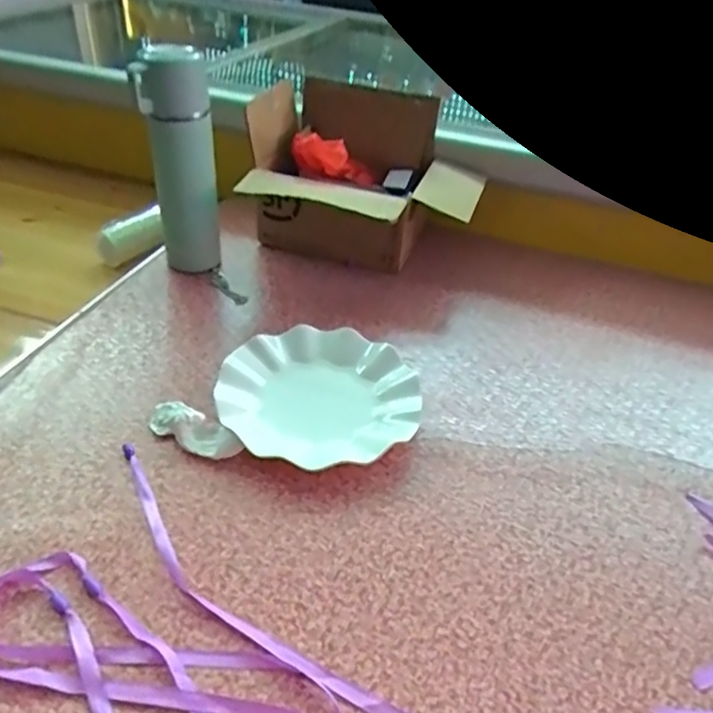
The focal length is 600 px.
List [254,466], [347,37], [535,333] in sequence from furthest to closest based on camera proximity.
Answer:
1. [347,37]
2. [535,333]
3. [254,466]

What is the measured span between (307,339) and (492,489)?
233 millimetres

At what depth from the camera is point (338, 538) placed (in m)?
0.457

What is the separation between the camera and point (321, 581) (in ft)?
1.400

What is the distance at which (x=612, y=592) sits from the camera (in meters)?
0.437

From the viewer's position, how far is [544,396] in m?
0.600

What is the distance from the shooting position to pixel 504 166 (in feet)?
2.534

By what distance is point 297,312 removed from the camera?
67.9 cm

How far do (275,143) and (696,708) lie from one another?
68.7 cm

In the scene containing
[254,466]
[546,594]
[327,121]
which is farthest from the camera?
[327,121]

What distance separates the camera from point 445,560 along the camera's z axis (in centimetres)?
44.7

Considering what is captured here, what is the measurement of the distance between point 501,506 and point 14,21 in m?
1.400

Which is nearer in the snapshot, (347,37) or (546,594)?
(546,594)

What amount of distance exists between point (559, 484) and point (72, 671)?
0.384 m

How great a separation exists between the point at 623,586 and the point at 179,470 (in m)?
0.354

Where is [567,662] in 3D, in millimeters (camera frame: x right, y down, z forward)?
(139, 201, 395)

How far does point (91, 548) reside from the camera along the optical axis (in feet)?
1.413

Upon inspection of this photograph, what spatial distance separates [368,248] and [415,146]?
165 mm

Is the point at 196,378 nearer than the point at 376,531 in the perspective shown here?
No

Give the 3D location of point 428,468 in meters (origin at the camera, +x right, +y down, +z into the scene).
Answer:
(0.062, 0.096, 0.517)

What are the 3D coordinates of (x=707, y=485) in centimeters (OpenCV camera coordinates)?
(30.5, 11.2, 52.3)

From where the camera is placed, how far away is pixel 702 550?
47.1 cm

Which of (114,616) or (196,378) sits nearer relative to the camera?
(114,616)
